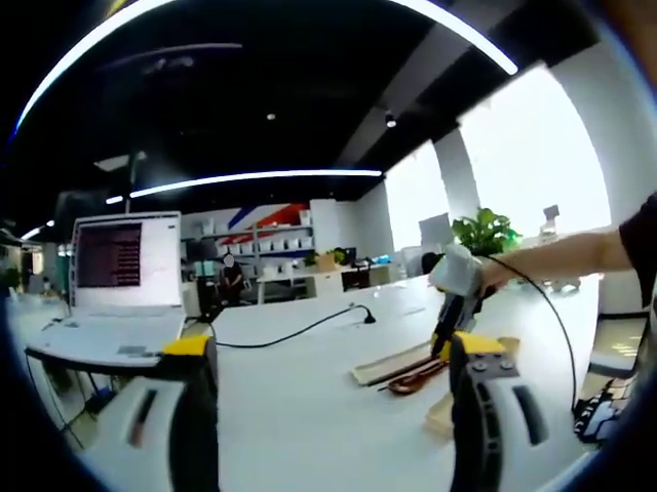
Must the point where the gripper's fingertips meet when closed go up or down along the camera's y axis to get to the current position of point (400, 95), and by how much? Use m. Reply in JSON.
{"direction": "up", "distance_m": 1.761}

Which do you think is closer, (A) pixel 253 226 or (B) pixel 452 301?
(B) pixel 452 301

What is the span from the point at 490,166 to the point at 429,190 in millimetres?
1176

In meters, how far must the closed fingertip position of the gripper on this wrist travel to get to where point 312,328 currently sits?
0.545

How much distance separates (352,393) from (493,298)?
586 millimetres

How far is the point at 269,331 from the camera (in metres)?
0.609

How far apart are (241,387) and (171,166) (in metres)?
3.999

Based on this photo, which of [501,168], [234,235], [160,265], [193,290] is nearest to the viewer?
[160,265]

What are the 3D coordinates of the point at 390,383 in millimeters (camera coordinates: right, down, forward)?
(80, 209, 258)

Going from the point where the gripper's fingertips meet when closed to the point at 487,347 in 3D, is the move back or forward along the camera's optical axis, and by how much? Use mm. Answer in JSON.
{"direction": "back", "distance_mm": 49}

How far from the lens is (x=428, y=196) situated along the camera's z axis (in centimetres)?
313.8

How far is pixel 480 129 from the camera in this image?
78.14 inches

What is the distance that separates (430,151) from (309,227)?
3.206 meters

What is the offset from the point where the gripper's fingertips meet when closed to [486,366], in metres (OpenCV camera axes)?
(0.065, 0.001, -0.063)

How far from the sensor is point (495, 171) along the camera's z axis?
1933 millimetres

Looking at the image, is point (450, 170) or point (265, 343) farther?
point (450, 170)

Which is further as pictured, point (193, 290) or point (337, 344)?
point (193, 290)

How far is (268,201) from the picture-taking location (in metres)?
5.002

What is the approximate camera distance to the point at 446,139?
256.3cm

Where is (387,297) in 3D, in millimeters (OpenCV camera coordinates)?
(230, 251, 914)

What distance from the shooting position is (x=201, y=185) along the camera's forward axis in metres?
3.835

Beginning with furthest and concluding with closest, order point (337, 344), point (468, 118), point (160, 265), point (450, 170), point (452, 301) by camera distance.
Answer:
1. point (450, 170)
2. point (468, 118)
3. point (337, 344)
4. point (160, 265)
5. point (452, 301)

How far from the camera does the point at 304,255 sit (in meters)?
4.898

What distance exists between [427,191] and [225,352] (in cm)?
339.9

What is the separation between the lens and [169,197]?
3810 millimetres

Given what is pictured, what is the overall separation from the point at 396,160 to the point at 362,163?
0.673 meters

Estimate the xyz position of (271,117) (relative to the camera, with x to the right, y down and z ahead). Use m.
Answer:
(-0.706, -1.364, 2.006)
